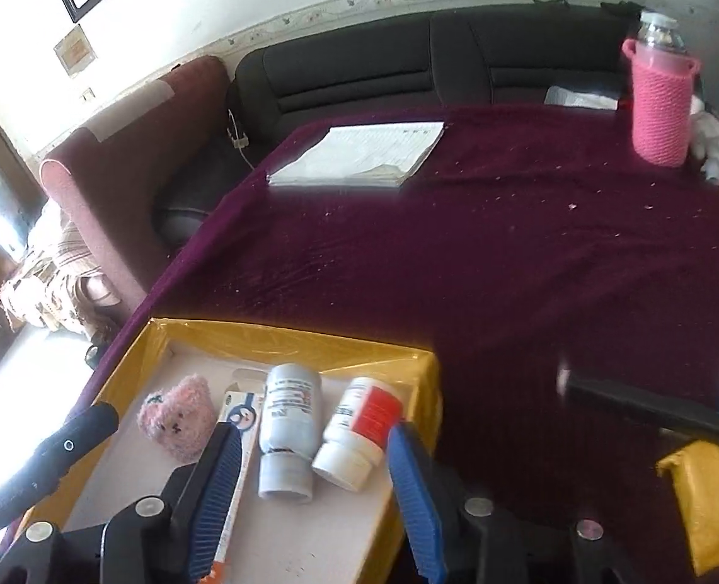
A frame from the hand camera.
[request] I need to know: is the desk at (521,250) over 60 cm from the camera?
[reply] nope
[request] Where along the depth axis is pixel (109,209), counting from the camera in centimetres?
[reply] 104.8 cm from the camera.
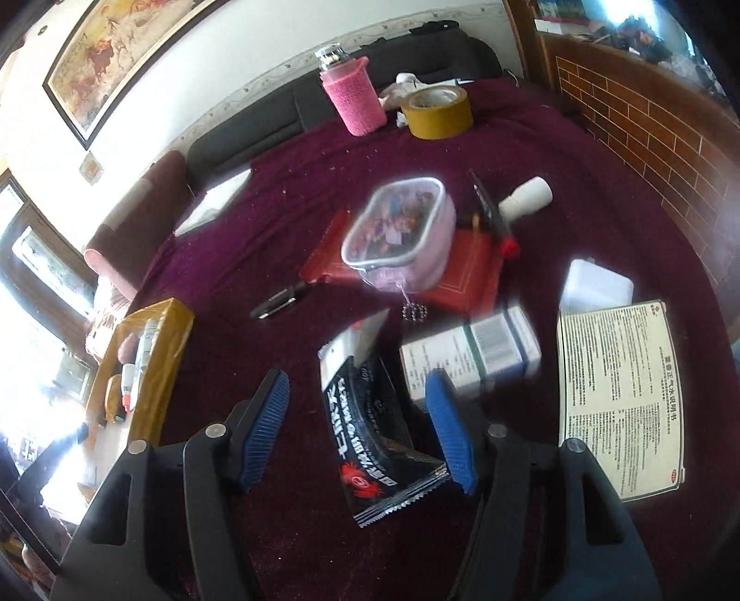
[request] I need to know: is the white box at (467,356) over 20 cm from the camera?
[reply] nope
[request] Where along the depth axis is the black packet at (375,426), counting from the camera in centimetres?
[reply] 13.5 cm from the camera.
